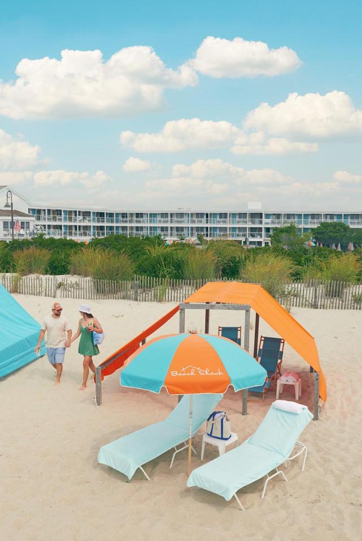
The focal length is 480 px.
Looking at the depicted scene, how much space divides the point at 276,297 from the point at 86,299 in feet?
24.4

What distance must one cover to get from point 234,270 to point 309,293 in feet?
18.7

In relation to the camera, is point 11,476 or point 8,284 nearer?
point 11,476

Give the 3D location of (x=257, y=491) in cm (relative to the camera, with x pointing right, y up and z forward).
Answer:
(90, -261, 563)

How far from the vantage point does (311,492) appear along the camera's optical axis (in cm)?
562

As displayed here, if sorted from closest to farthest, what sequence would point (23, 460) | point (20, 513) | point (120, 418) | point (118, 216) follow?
point (20, 513) < point (23, 460) < point (120, 418) < point (118, 216)

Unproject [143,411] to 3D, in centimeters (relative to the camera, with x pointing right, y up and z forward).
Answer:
(-64, -238, 807)

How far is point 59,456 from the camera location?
6465 millimetres

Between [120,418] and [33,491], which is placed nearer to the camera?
[33,491]

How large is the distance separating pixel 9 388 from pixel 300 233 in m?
70.4

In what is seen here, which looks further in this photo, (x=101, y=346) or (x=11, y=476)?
(x=101, y=346)

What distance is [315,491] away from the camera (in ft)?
18.5

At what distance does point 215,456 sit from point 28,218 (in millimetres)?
62661

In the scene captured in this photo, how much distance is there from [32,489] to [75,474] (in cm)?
55

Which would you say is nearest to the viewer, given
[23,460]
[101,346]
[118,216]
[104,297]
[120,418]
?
[23,460]

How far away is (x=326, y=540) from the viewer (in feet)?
15.8

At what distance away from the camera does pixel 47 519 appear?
16.8ft

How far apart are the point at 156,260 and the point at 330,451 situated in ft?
52.5

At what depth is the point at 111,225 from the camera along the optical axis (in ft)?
252

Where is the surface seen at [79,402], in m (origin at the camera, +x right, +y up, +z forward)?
(-1.79, -2.33, 8.41)

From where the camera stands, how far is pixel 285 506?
5.33m

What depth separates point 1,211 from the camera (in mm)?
64812

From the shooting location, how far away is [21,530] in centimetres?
495
